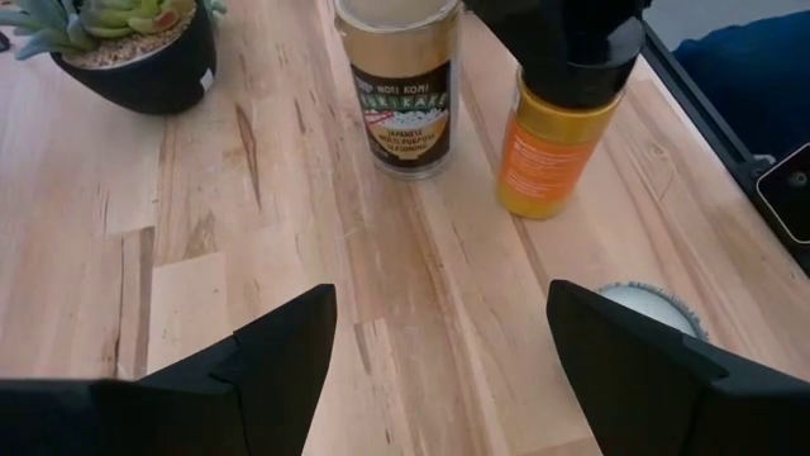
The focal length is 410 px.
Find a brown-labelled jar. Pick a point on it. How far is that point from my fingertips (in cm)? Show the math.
Where the fingertips would meet: pixel (446, 304), depth ~ 11.0 cm
Brown-labelled jar: pixel (399, 89), depth ~ 19.8 cm
Ahead = object depth - fingertip depth = 19.8 - 11.0 = 8.8 cm
Right of the fingertips ~ -1.5 cm
Down from the fingertips ~ -8.8 cm
Distance = sqrt(ahead**2 + right**2 + down**2) = sqrt(8.8**2 + (-1.5)**2 + (-8.8)**2) = 12.5 cm
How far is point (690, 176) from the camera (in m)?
0.256
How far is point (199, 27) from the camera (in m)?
0.275
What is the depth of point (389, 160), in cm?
25.6
